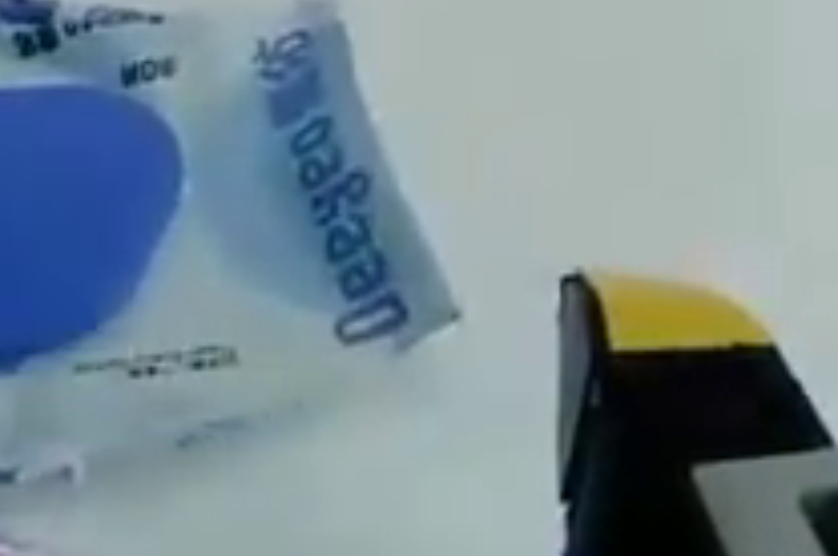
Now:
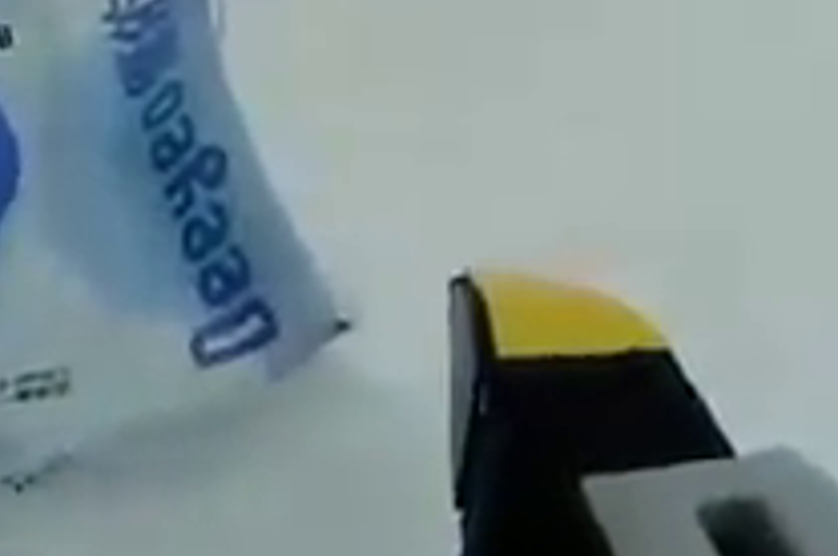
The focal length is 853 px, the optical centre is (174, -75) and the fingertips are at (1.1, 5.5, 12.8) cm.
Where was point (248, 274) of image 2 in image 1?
[384, 273]
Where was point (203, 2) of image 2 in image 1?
[344, 52]
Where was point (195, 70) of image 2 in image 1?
[339, 108]
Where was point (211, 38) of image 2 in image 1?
[352, 82]
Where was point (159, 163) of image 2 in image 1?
[306, 182]
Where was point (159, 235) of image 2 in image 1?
[305, 240]
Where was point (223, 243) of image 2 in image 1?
[364, 248]
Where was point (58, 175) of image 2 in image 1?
[217, 187]
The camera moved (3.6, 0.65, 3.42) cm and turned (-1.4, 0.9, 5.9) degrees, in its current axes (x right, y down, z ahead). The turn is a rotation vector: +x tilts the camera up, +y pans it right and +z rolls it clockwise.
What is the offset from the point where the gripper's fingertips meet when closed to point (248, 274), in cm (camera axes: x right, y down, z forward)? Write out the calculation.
In image 1: (384, 273)
Lens distortion: too large to triangulate
Depth by eye ≈ 13.2 cm
Right of the camera ≈ 1.2 cm
Down from the camera ≈ 5.8 cm
Offset = (right, down, depth) - fingertips = (1.2, 5.8, 13.2) - (1.1, 5.5, 12.8) = (0.1, 0.3, 0.4) cm
Is that point where the fingertips would close? yes
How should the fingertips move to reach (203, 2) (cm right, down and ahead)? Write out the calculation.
In image 1: (344, 52)
Lens distortion: small
Corrected for the turn = (344, 52) rotated by (1.4, -0.9, -5.9) degrees = (341, 13)
Parallax in x = 341 - 203 = 138 px
Pixels from centre = 341 - 174 = 167 px
Depth = (focal length * move right - pixels from centre * move ahead) / parallax = (853 * 3.6 - 167 * 3.42) / 138 = (3070.8 - 571.14) / 138 = 2499.66 / 138 = 18.1 cm
Right of the camera = (x - centre x) * depth / focal length = (203 - 174) * 18.1 / 853 = 0.6 cm
Down from the camera = (y - centre y) * depth / focal length = (2 - (-75)) * 18.1 / 853 = 1.6 cm
Offset = (right, down, depth) - fingertips = (0.6, 1.6, 18.1) - (1.1, 5.5, 12.8) = (-0.5, -3.9, 5.3) cm
Is that point where the fingertips would close? no
